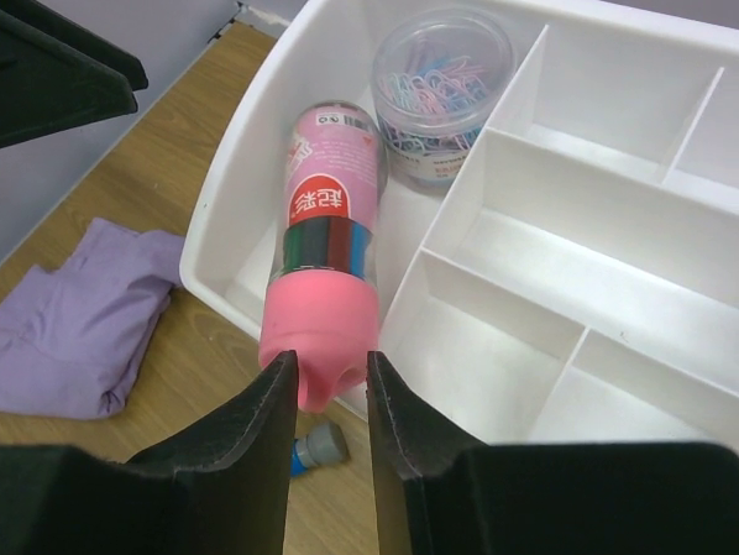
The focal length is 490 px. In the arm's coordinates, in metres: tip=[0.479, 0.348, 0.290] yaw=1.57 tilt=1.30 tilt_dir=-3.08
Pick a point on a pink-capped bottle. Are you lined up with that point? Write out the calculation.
Pink-capped bottle: at (320, 315)
Going straight down, the gripper lands at: (339, 372)
Offset right in the image ≈ -0.004 m
Offset up in the image ≈ 0.017 m
Image right, in the arm's axes = (cos(yaw), sin(yaw)) = (cos(1.57), sin(1.57)) = (0.001, 1.000)
Image up, in the arm's axes = (-sin(yaw), cos(yaw)) = (-1.000, 0.001)
Move = offset right × image right + offset up × image up = -0.004 × (0.001, 1.000) + 0.017 × (-1.000, 0.001) = (-0.017, -0.004) m
New position = tip + move = (0.479, 0.348) + (-0.017, -0.004) = (0.462, 0.344) m
Length of the move = √((-0.017)² + (-0.004)²) = 0.017 m
Lined up (within 0.02 m)? 0.017 < 0.02, so yes
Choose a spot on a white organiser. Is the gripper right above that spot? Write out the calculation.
White organiser: at (562, 297)
Going straight down, the gripper lands at: (339, 372)
Offset right in the image ≈ 0.086 m
Offset up in the image ≈ 0.041 m
Image right, in the arm's axes = (cos(yaw), sin(yaw)) = (cos(1.57), sin(1.57)) = (0.001, 1.000)
Image up, in the arm's axes = (-sin(yaw), cos(yaw)) = (-1.000, 0.001)
Move = offset right × image right + offset up × image up = 0.086 × (0.001, 1.000) + 0.041 × (-1.000, 0.001) = (-0.041, 0.086) m
New position = tip + move = (0.479, 0.348) + (-0.041, 0.086) = (0.438, 0.434) m
Length of the move = √((-0.041)² + 0.086²) = 0.095 m
Lined up (within 0.02 m)? 0.095 ≥ 0.02, so no
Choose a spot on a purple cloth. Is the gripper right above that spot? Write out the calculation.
Purple cloth: at (59, 349)
Going straight down, the gripper lands at: (339, 372)
Offset right in the image ≈ -0.326 m
Offset up in the image ≈ 0.104 m
Image right, in the arm's axes = (cos(yaw), sin(yaw)) = (cos(1.57), sin(1.57)) = (0.001, 1.000)
Image up, in the arm's axes = (-sin(yaw), cos(yaw)) = (-1.000, 0.001)
Move = offset right × image right + offset up × image up = -0.326 × (0.001, 1.000) + 0.104 × (-1.000, 0.001) = (-0.104, -0.326) m
New position = tip + move = (0.479, 0.348) + (-0.104, -0.326) = (0.375, 0.022) m
Length of the move = √((-0.104)² + (-0.326)²) = 0.342 m
Lined up (within 0.02 m)? 0.342 ≥ 0.02, so no
